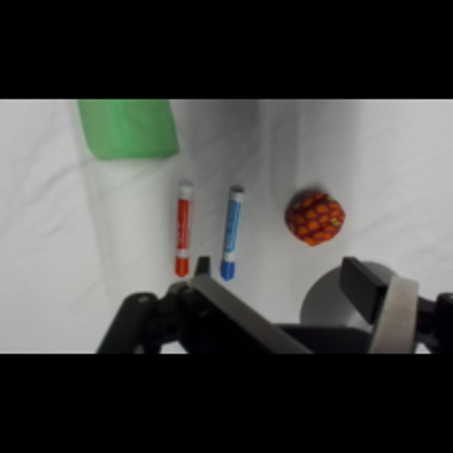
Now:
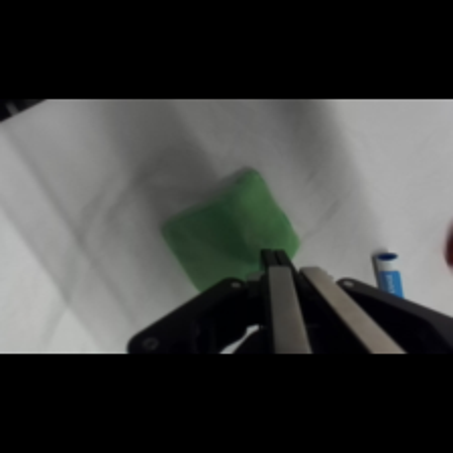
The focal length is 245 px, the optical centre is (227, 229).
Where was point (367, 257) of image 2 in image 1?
[226, 187]
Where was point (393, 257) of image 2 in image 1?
[240, 192]
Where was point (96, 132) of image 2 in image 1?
out of view
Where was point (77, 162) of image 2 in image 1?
out of view
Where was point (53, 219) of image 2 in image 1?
out of view
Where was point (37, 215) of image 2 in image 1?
out of view
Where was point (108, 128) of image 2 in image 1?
out of view
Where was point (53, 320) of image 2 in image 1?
out of view
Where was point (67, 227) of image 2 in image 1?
out of view
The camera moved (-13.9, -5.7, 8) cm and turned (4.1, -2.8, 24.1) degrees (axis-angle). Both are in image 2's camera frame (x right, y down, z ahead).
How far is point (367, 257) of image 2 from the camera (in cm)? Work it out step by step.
Same point in image 1: (226, 187)
Lens distortion: small
Corrected for the turn = (226, 187) rotated by (-4.1, 2.8, -24.1) degrees = (224, 206)
Shift in x = 224 - 367 = -143 px
Pixels from centre = 224 - 227 = -3 px
Depth = (focal length * move right - pixels from centre * move ahead) / shift = (245 * (-13.9) - (-3) * 8) / (-143) = (-3405.5 - (-24)) / (-143) = -3381.5 / (-143) = 23.6 cm
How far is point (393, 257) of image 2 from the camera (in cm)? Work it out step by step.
Same point in image 1: (240, 192)
Lens distortion: small
Corrected for the turn = (240, 192) rotated by (-4.1, 2.8, -24.1) degrees = (239, 205)
Shift in x = 239 - 393 = -154 px
Pixels from centre = 239 - 227 = 12 px
Depth = (focal length * move right - pixels from centre * move ahead) / shift = (245 * (-13.9) - 12 * 8) / (-154) = (-3405.5 - 96) / (-154) = -3501.5 / (-154) = 22.7 cm
